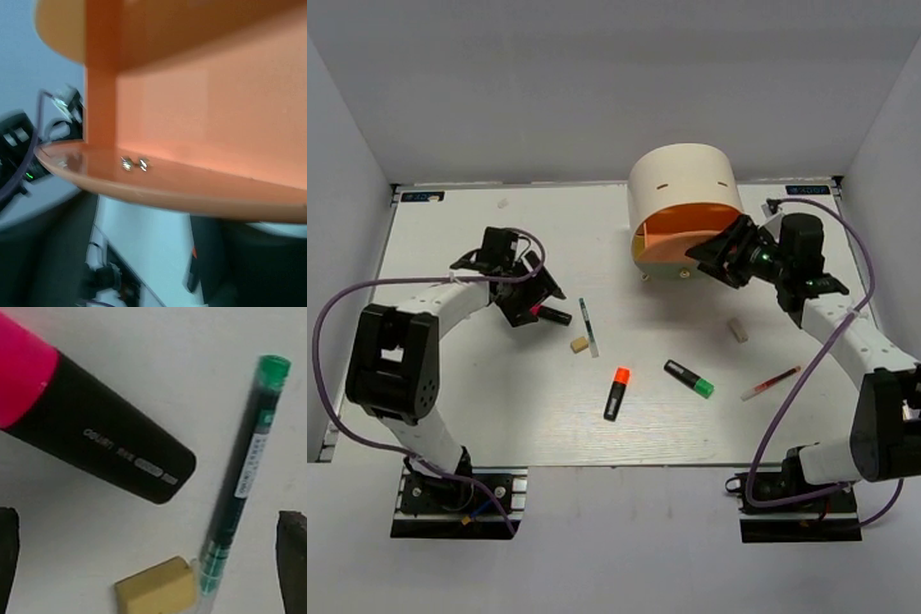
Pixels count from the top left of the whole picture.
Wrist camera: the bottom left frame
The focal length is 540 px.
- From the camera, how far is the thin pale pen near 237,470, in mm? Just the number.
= 225
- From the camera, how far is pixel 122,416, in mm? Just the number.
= 167
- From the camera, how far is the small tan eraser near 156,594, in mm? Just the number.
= 226
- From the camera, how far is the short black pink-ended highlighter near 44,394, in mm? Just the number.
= 147
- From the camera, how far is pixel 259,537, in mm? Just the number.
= 261
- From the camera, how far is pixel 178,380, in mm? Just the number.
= 186
